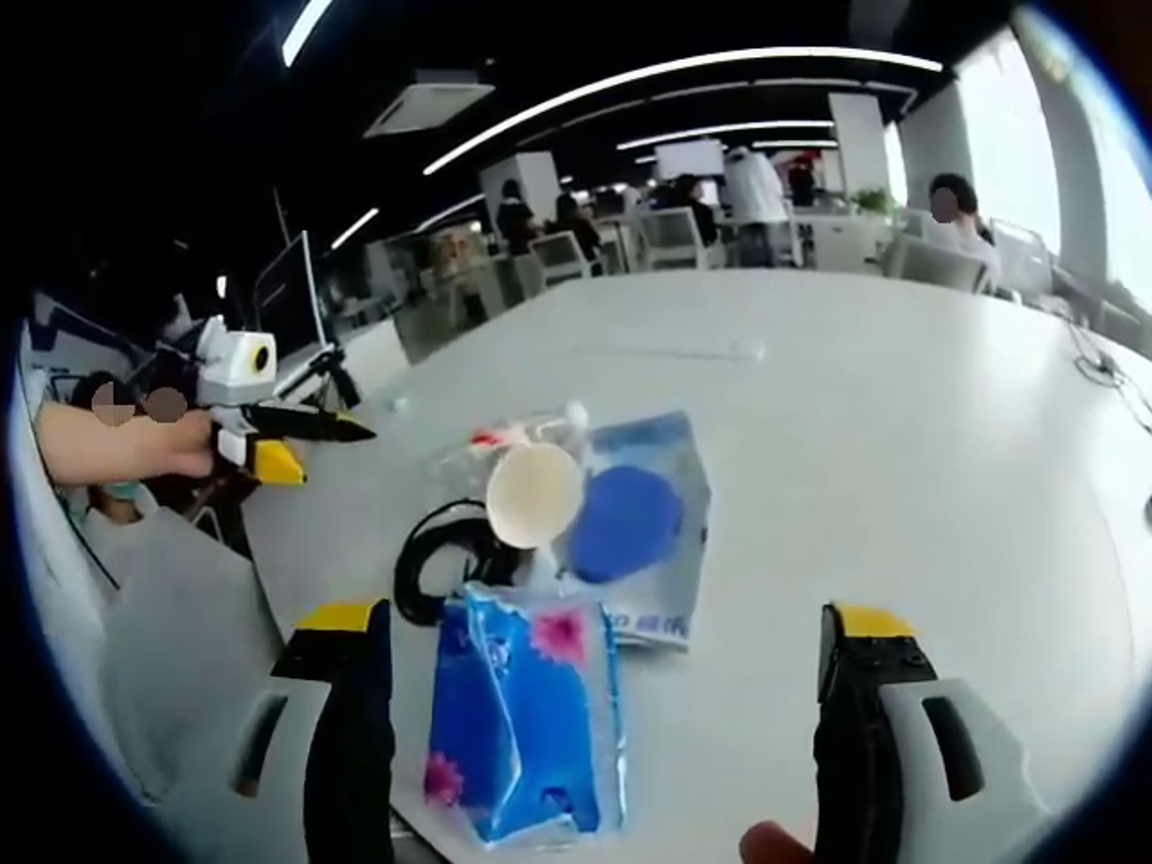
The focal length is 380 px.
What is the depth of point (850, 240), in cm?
217.7
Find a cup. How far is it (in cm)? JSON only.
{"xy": [535, 494], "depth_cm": 26.1}
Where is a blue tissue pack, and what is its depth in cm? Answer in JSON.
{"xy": [522, 715], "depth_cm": 14.7}
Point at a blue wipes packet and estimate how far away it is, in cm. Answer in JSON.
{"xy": [634, 517], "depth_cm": 27.9}
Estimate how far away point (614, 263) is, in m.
3.646
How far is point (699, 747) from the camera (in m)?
0.141
